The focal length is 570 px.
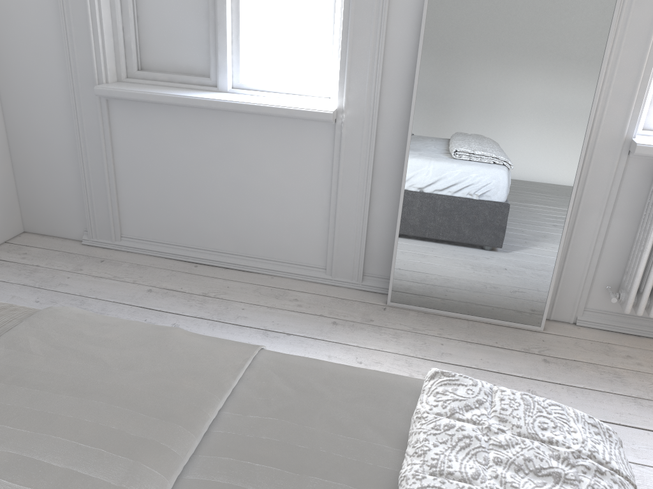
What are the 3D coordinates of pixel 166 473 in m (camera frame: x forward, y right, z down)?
(0.89, -0.25, 0.36)

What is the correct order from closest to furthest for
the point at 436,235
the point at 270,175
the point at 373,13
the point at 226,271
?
the point at 373,13 → the point at 436,235 → the point at 270,175 → the point at 226,271

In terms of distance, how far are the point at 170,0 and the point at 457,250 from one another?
1664 mm

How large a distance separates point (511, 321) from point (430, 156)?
794 millimetres

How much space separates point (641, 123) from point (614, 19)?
440 millimetres

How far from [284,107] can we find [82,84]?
3.22 ft

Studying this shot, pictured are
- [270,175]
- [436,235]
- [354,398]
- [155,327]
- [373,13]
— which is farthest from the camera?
[270,175]

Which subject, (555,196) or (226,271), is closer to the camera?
(555,196)

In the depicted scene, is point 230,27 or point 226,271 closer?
point 230,27

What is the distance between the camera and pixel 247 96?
8.09 ft

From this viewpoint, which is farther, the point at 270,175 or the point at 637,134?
the point at 270,175

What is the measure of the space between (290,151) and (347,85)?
39 cm

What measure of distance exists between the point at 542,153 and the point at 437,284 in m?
0.69

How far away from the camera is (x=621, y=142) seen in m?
2.14

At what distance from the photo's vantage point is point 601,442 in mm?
1012

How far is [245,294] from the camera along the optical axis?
2.54m

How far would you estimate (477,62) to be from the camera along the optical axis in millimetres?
2116

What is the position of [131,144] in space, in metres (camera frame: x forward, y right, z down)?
(2.65, -0.91, -0.46)

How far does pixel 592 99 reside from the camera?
207 centimetres

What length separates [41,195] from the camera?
2.89 m

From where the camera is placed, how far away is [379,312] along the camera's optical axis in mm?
2461

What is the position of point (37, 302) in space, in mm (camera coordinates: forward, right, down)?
(2379, -1217, 251)

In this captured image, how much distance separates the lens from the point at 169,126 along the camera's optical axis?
257 cm
